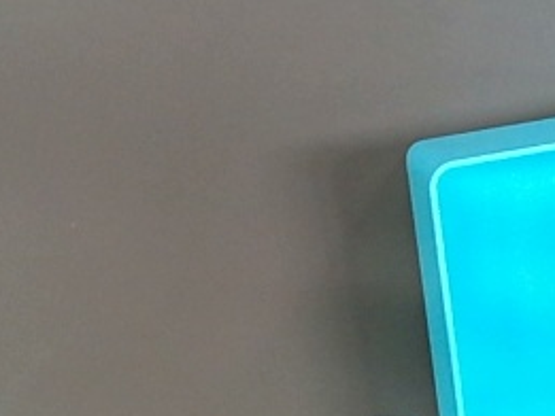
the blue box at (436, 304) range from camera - 52.8cm
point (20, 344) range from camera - 58.8cm
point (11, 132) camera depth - 54.4cm
